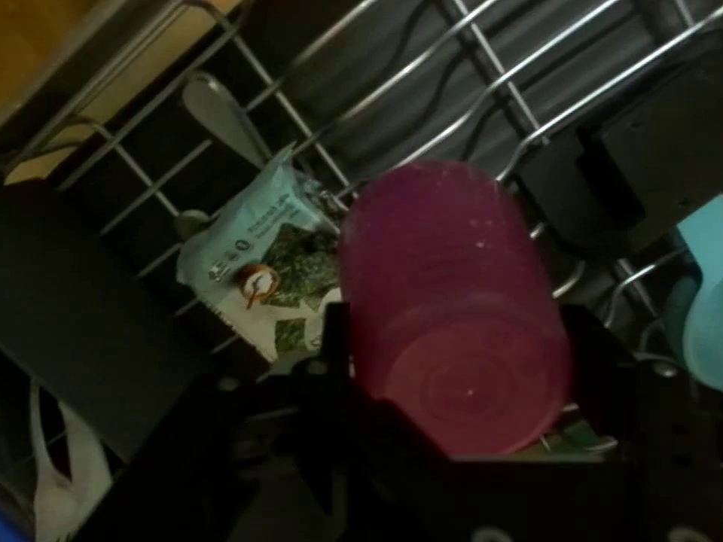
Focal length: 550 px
Locate a snack packet and estimate the distance from the camera (millimetres). Format: JSON -> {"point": [271, 279], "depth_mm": 252}
What's the distance from my viewpoint to the spot at x=551, y=48? (in millimetres) Format: JSON -> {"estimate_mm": 262}
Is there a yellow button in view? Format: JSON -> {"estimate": false}
